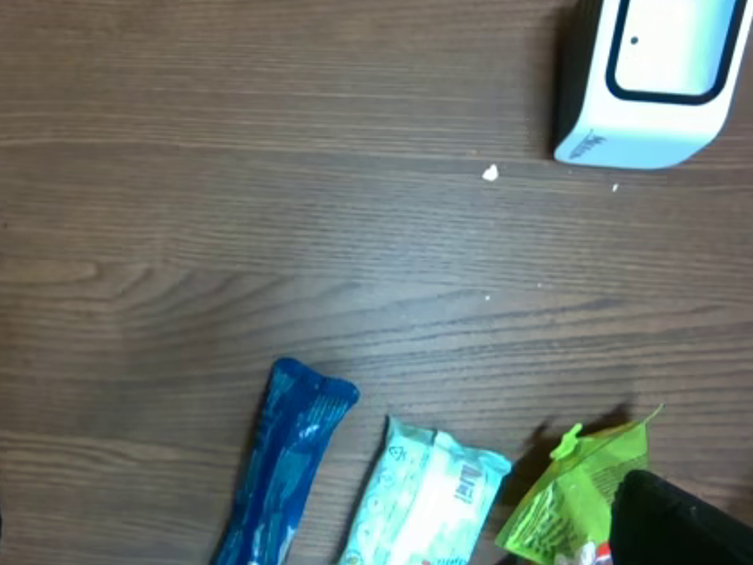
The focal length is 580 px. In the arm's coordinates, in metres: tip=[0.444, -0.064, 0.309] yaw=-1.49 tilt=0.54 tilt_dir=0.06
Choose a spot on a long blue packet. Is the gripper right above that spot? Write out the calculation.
Long blue packet: pixel (312, 400)
Where the gripper would land: (288, 386)
Gap right in the picture ≈ 0.015 m
Gap up in the picture ≈ -0.007 m
Picture right, in the arm's axes = (cos(yaw), sin(yaw)) = (cos(-1.49), sin(-1.49)) = (0.081, -0.997)
Picture up, in the arm's axes = (-sin(yaw), cos(yaw)) = (0.997, 0.081)
Move = gap right × picture right + gap up × picture up = 0.015 × (0.081, -0.997) + (-0.007) × (0.997, 0.081) = (-0.006, -0.016) m
Target = tip + move = (0.444, -0.064) + (-0.006, -0.016) = (0.438, -0.080) m
Length of the move = √((-0.006)² + (-0.016)²) = 0.017 m
Lined up (within 0.02 m)? 0.017 < 0.02, so yes
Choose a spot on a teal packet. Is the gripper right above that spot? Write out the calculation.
Teal packet: pixel (434, 481)
Where the gripper would land: (288, 386)
Gap right in the picture ≈ 0.094 m
Gap up in the picture ≈ -0.059 m
Picture right, in the arm's axes = (cos(yaw), sin(yaw)) = (cos(-1.49), sin(-1.49)) = (0.081, -0.997)
Picture up, in the arm's axes = (-sin(yaw), cos(yaw)) = (0.997, 0.081)
Move = gap right × picture right + gap up × picture up = 0.094 × (0.081, -0.997) + (-0.059) × (0.997, 0.081) = (-0.051, -0.098) m
Target = tip + move = (0.444, -0.064) + (-0.051, -0.098) = (0.393, -0.162) m
Length of the move = √((-0.051)² + (-0.098)²) = 0.110 m
Lined up (within 0.02 m)? 0.110 ≥ 0.02, so no
